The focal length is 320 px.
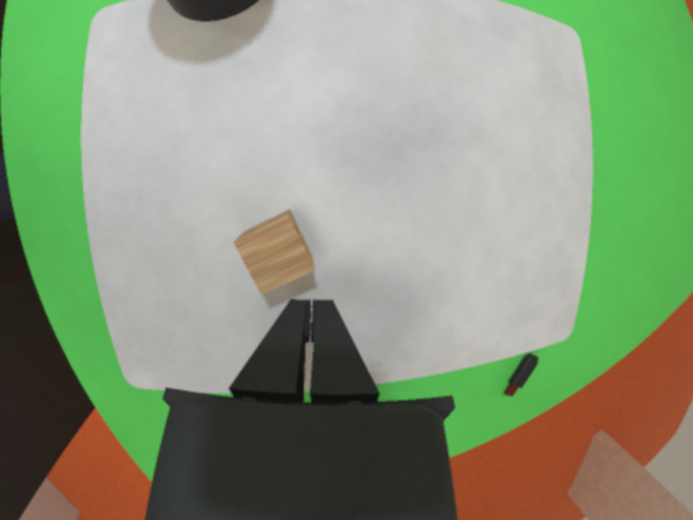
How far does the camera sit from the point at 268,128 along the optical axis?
7.06 inches

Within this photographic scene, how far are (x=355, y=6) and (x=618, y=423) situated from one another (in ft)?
9.72

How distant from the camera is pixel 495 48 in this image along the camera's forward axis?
184mm

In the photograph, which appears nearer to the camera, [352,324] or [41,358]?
[352,324]

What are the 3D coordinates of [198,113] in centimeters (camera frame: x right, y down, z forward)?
(-9.3, -9.1, 16.9)

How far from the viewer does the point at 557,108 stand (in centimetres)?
20.4

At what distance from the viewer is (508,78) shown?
192mm

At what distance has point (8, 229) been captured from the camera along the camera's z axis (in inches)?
12.90

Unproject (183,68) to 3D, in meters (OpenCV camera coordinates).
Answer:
(-0.105, -0.122, 0.159)

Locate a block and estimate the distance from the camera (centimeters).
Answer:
(274, 251), 16.7 centimeters

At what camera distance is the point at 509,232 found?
22.3 centimetres

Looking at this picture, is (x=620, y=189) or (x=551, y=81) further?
(x=620, y=189)

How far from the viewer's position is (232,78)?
6.57 inches

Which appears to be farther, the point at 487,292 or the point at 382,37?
the point at 487,292

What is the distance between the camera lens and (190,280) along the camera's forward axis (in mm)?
196

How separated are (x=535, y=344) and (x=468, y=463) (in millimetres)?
1464

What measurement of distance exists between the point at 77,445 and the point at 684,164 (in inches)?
86.92

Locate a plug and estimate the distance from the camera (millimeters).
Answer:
(521, 374), 253 millimeters

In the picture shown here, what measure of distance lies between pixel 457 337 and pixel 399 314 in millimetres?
58
